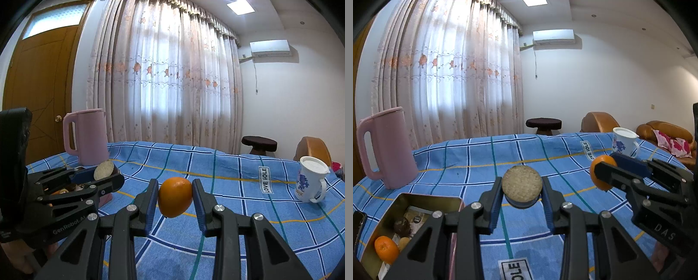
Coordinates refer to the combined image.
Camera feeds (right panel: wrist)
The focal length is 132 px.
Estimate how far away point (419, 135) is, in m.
0.80
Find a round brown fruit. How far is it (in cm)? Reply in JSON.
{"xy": [522, 186], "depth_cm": 10.3}
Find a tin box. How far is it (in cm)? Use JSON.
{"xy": [428, 199], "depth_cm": 17.3}
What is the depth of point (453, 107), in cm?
109.1
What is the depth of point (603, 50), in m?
1.66
